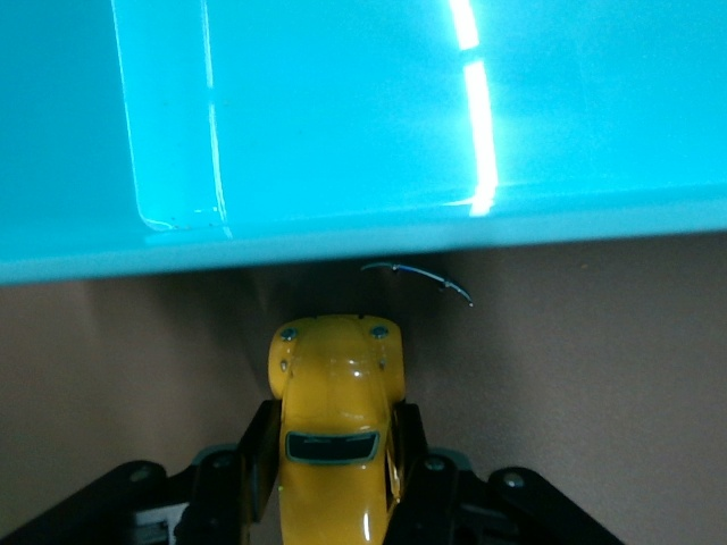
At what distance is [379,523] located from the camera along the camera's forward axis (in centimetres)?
13.7

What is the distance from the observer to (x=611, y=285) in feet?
0.528

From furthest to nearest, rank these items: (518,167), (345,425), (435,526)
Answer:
1. (518,167)
2. (345,425)
3. (435,526)

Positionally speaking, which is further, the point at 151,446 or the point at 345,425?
the point at 151,446

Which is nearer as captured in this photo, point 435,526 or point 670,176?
point 435,526

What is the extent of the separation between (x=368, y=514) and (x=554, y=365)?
87 mm

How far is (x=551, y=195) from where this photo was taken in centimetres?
16.1

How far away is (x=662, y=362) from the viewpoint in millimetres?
162

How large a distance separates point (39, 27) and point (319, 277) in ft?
0.403

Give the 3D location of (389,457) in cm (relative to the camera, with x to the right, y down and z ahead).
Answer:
(0.7, 5.9, 14.5)

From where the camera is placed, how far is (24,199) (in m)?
0.130

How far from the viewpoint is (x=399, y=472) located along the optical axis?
5.44 inches

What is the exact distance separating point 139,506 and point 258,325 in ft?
0.278

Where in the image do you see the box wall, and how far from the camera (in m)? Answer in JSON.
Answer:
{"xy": [342, 114], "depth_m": 0.166}

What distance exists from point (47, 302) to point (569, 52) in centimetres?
23.1

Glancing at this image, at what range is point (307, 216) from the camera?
17.1 centimetres

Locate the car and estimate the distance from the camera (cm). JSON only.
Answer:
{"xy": [335, 387], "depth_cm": 14.4}

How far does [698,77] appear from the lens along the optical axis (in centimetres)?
15.3

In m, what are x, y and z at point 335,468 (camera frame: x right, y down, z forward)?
(-0.010, 0.059, 0.135)
